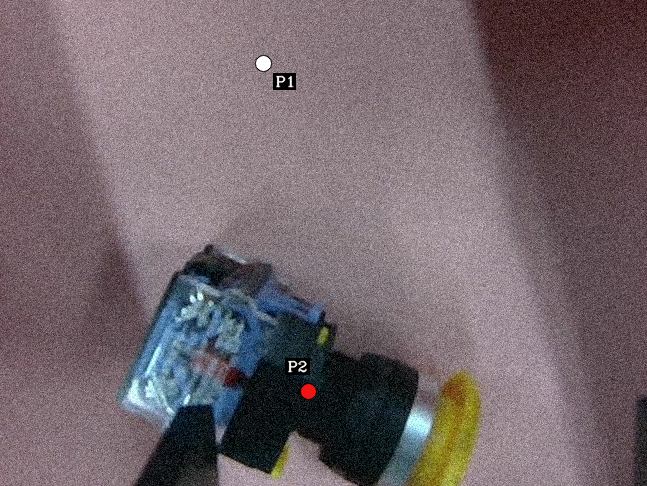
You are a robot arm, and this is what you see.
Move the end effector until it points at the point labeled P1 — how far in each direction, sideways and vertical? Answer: 0.038 m to the left, 0.082 m up.
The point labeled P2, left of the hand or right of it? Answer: Left.
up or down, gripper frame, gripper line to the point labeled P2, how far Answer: 0.010 m up.
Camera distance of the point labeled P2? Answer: Roughly 0.151 m.
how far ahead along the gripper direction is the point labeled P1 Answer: Roughly 0.016 m.
